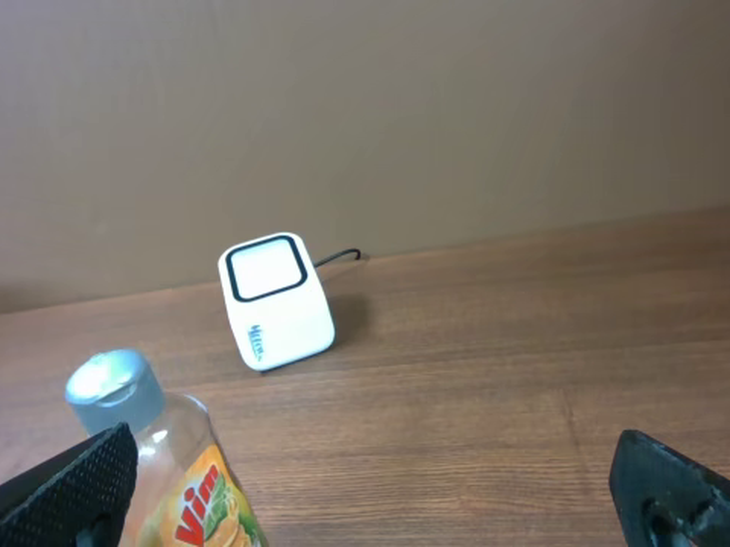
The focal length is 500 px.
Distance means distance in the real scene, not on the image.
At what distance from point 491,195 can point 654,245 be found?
0.609 feet

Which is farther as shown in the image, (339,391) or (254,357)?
(254,357)

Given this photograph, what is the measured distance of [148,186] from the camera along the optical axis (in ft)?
2.084

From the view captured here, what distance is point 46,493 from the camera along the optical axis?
0.070m

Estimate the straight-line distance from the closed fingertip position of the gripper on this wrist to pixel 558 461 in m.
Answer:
0.258

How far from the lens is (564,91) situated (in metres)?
0.531

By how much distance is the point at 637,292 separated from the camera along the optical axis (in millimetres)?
453

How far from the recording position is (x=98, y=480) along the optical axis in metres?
0.083

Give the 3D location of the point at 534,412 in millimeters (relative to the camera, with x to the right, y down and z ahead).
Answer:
(121, 99, 348)

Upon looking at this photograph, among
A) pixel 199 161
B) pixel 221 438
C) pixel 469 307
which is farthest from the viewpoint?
pixel 199 161

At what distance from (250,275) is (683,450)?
0.373 metres

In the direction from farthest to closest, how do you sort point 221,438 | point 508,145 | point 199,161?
point 199,161, point 508,145, point 221,438

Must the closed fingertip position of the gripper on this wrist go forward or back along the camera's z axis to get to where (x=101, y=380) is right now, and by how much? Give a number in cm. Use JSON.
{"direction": "forward", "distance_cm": 9.6}

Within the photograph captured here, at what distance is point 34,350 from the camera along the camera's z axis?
0.614m

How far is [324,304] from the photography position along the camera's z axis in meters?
0.460

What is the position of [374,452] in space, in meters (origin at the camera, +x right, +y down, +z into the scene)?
(0.007, 0.125, 0.346)

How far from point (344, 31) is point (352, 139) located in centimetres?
11.5

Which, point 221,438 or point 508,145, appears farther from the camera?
point 508,145

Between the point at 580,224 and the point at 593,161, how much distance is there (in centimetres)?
7.8

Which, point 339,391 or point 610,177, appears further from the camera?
point 610,177

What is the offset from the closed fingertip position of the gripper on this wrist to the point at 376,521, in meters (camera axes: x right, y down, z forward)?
(0.005, 0.115, 0.201)

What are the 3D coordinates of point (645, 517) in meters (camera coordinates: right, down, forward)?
(0.048, 0.042, 0.083)

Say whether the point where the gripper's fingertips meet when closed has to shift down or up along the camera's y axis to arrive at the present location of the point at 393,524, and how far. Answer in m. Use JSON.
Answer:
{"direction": "down", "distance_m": 0.115}

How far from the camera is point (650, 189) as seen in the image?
22.49 inches

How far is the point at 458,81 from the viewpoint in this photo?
538mm

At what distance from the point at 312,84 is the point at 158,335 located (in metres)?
0.339

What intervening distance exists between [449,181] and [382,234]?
0.108 m
